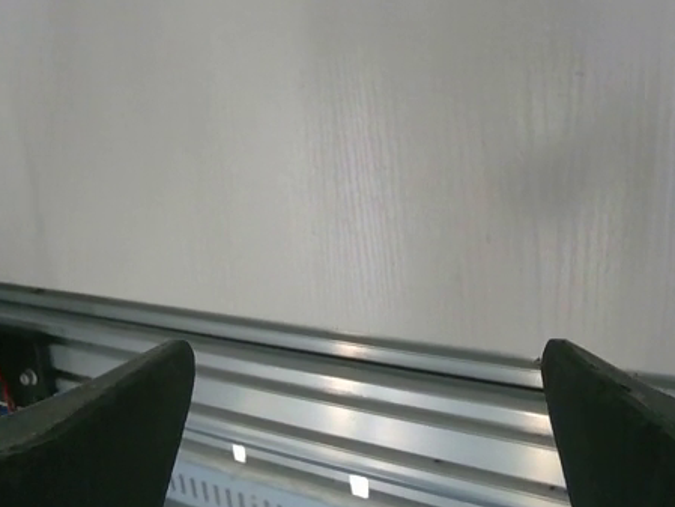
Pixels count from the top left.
the surface at (501, 394) → the surface at (20, 173) length: 370 mm.
shallower of the surface at (484, 483) and the surface at (136, 230): The surface at (484, 483).
the surface at (501, 394) distance from viewpoint: 294 mm.
